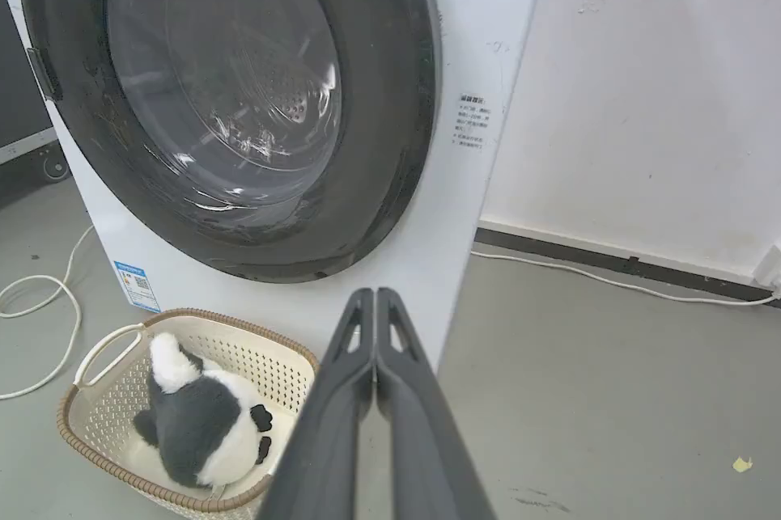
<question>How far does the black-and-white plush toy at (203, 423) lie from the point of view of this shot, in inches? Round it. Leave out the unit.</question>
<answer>20</answer>
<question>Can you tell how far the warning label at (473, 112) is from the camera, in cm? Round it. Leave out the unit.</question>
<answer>37</answer>
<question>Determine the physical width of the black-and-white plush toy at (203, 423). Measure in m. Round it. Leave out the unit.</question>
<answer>0.19</answer>
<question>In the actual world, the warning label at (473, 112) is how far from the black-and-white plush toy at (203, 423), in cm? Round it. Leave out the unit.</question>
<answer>47</answer>
